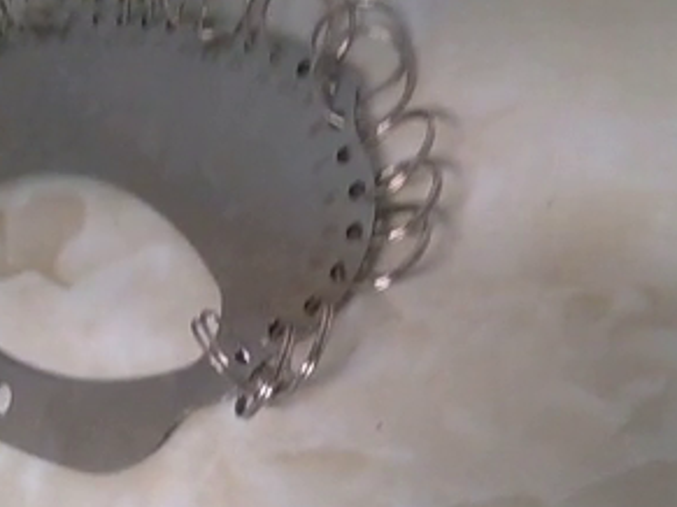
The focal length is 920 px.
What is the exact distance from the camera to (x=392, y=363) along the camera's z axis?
18.5 centimetres

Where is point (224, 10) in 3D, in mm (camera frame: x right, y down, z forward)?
(-30, -63, 246)

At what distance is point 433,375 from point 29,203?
134mm

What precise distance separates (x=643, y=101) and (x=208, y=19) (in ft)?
0.390

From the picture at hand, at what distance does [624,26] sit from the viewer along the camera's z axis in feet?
0.618

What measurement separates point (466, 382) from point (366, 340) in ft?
0.080

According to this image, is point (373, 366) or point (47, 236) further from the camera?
point (47, 236)

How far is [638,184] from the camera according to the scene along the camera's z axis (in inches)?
6.86

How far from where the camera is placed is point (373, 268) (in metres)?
0.195

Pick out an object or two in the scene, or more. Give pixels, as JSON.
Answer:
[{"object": "keyring", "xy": [194, 150]}]

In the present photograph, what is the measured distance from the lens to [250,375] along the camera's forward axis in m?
0.198

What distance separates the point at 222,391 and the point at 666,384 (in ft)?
0.310

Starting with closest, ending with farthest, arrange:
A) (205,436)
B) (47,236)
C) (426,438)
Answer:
(426,438)
(205,436)
(47,236)

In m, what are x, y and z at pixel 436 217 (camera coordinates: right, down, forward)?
(0.020, -0.007, 0.193)

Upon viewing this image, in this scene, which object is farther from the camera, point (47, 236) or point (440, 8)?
point (47, 236)

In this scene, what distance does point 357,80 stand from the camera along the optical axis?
0.216 meters

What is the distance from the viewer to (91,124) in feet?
0.827

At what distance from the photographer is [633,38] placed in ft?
0.612
